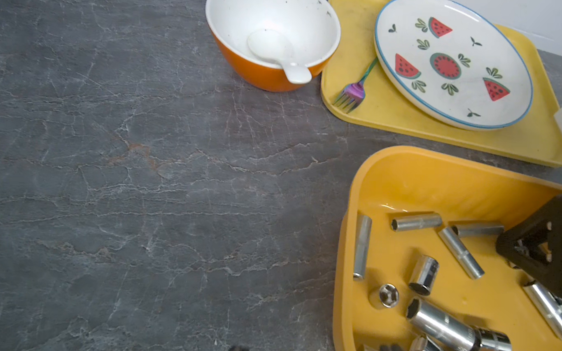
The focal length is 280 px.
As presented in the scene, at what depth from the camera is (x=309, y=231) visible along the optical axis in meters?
0.225

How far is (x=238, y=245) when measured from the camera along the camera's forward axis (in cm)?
21.5

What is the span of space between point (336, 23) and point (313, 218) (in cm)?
16.9

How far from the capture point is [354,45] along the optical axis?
1.100 feet

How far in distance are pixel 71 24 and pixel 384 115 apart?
318 millimetres

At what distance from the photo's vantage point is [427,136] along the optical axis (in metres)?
0.276

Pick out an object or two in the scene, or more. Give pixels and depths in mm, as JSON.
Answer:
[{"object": "tray", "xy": [392, 121], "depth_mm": 287}]

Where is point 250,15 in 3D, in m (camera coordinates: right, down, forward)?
(-0.028, -0.147, 0.294)

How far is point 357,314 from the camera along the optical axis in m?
0.193

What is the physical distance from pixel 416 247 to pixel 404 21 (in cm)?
28.3

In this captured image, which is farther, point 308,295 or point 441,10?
point 441,10

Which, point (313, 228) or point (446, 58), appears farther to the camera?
point (446, 58)

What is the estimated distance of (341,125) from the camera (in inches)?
11.11

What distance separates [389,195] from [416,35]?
0.234 meters

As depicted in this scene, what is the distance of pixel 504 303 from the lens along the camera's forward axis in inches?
8.11

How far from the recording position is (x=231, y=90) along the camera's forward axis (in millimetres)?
288

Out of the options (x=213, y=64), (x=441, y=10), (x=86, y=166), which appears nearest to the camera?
(x=86, y=166)

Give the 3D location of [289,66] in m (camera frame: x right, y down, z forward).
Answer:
(0.007, -0.074, 0.209)
